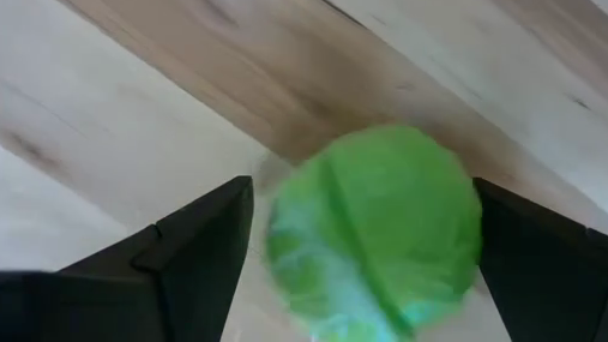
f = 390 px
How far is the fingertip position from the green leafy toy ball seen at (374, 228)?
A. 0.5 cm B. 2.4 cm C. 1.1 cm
B
